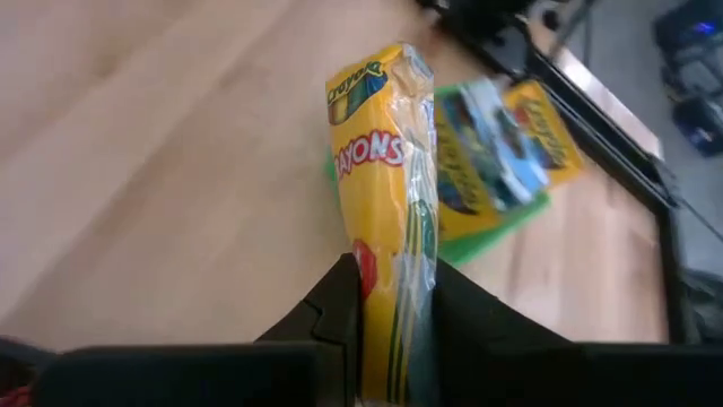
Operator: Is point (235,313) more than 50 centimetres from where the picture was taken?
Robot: no
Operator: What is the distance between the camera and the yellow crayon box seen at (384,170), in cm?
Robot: Depth: 8.6 centimetres.
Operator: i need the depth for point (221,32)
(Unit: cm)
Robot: It's roughly 25.8 centimetres from the lens.
